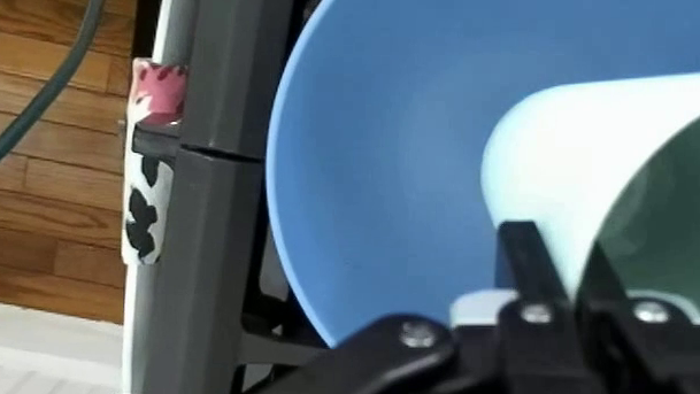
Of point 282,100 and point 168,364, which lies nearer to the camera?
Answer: Point 282,100.
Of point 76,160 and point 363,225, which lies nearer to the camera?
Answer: Point 363,225.
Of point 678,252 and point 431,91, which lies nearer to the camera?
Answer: Point 678,252.
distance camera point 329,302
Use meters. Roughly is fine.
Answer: 0.27 m.
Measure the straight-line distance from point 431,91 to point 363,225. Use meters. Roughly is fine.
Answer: 0.06 m.
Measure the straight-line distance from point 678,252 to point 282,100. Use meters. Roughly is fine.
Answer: 0.12 m.
